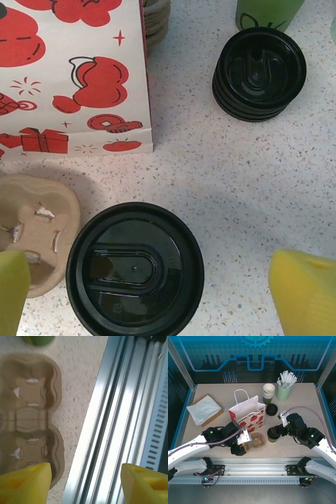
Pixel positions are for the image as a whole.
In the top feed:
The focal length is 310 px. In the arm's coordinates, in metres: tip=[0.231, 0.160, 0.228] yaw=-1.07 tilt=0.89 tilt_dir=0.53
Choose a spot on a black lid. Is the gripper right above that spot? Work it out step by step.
Black lid: at (135, 270)
Where the gripper would land: (154, 278)
Gap right in the image ≈ -0.012 m
Gap up in the image ≈ 0.005 m
Image right, in the arm's axes = (cos(yaw), sin(yaw)) = (cos(-1.07), sin(-1.07)) = (0.480, -0.877)
Image up, in the arm's axes = (-sin(yaw), cos(yaw)) = (0.877, 0.480)
Move = gap right * image right + gap up * image up = -0.012 * (0.480, -0.877) + 0.005 * (0.877, 0.480) = (-0.001, 0.013) m
Goal = tip + move = (0.231, 0.160) + (-0.001, 0.013) = (0.230, 0.173) m
Distance to move = sqrt((-0.001)^2 + 0.013^2) = 0.013 m
Lined up (within 0.02 m)? 0.013 < 0.02, so yes
